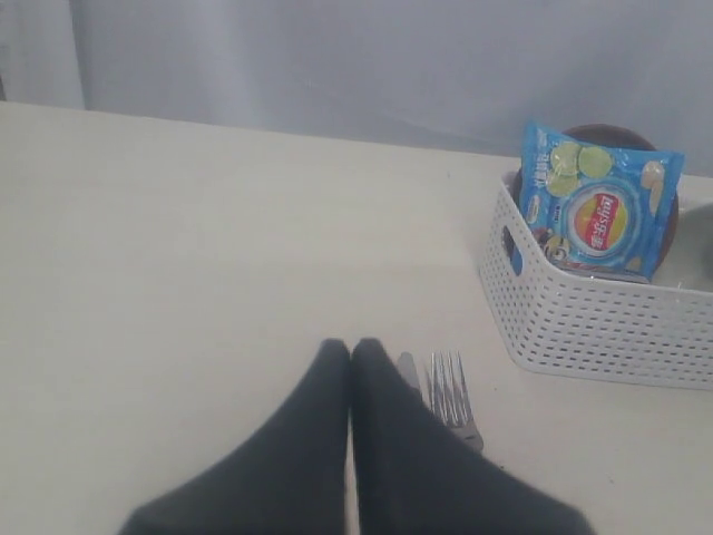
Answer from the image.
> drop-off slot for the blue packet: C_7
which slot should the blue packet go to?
The blue packet should go to slot C_7.
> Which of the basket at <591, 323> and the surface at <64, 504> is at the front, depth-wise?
surface at <64, 504>
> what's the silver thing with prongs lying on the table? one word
fork
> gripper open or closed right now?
closed, or very nearly
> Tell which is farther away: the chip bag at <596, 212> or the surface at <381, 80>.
surface at <381, 80>
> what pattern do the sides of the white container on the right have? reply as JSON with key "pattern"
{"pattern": "small round holes"}
